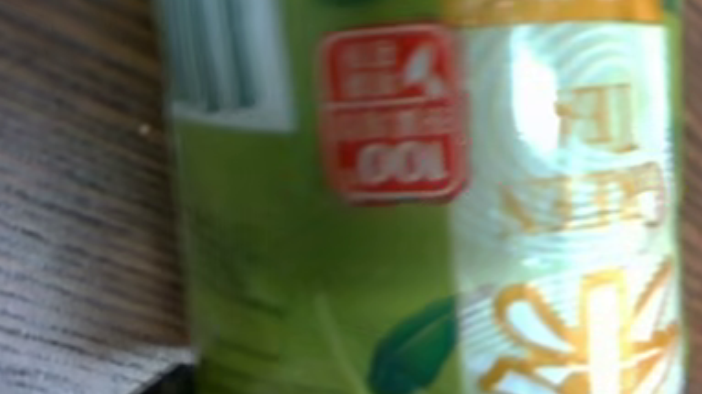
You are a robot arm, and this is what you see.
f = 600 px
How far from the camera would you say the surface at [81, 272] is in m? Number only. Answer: 0.102
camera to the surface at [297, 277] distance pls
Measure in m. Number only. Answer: 0.067
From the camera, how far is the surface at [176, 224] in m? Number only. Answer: 0.102
